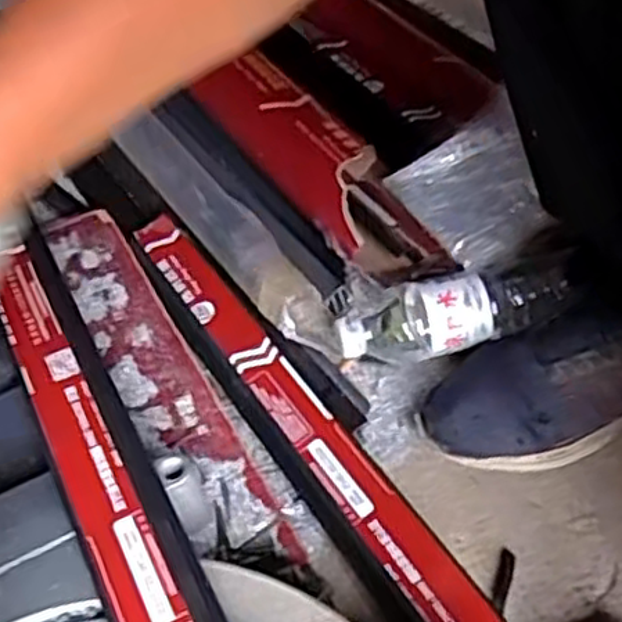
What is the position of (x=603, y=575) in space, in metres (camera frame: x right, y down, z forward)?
(0.193, 0.175, 0.581)

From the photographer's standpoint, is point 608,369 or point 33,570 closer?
point 33,570

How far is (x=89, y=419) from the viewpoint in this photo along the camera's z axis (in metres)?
0.539

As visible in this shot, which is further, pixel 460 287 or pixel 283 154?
pixel 283 154

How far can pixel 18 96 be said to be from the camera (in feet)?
1.053

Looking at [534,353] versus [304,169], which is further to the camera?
[304,169]

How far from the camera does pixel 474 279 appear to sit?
69.1cm

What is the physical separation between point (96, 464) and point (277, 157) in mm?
354

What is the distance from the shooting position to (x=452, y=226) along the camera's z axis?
0.737 m

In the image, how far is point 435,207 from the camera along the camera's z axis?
0.757 m

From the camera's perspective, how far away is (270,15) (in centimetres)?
36.5

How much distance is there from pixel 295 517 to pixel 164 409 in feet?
0.427

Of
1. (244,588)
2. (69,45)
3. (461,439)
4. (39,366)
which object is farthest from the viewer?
(461,439)

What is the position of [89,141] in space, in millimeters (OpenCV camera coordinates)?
(-90, -69, 350)

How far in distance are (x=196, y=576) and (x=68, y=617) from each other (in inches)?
2.94

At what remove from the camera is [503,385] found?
631mm

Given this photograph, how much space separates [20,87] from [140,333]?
1.358ft

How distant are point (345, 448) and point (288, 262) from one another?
165 mm

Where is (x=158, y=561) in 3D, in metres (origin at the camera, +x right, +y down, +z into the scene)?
(-0.083, 0.136, 0.470)

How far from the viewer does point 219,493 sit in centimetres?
59.5

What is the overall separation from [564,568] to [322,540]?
6.47 inches

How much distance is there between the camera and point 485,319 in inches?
27.02

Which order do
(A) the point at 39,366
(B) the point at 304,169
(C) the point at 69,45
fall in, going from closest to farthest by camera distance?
(C) the point at 69,45 → (A) the point at 39,366 → (B) the point at 304,169
